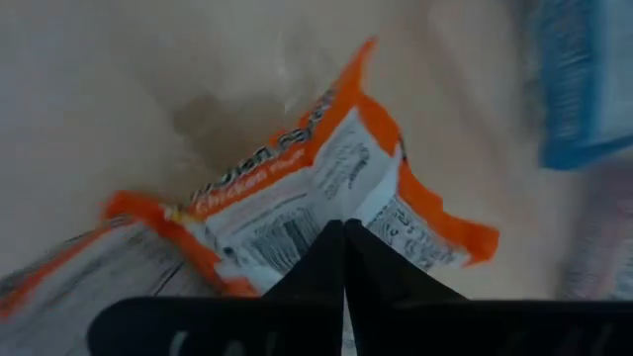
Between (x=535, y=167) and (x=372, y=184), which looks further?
(x=535, y=167)

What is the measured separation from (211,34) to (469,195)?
16.8cm

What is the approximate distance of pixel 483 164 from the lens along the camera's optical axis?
7.56 inches

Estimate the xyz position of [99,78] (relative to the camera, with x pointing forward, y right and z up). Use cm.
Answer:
(14.4, -10.0, 4.7)

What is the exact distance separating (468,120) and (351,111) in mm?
112

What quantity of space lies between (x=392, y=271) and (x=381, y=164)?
0.05 meters

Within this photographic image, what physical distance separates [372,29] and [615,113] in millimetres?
131

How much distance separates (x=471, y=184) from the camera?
19.2 cm

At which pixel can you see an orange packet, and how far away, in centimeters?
(298, 199), 11.4 centimeters

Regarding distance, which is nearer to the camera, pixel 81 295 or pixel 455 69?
pixel 81 295

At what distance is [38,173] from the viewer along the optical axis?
14.5cm

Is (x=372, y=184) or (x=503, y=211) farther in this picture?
(x=503, y=211)

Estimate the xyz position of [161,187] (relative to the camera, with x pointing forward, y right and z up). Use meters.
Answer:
(0.157, -0.077, -0.003)

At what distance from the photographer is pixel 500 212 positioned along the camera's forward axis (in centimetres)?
20.0

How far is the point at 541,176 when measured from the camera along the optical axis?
0.662 feet

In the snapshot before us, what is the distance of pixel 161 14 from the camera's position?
0.14m

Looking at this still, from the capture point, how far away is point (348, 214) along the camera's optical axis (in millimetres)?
115

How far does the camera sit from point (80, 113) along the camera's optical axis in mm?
145
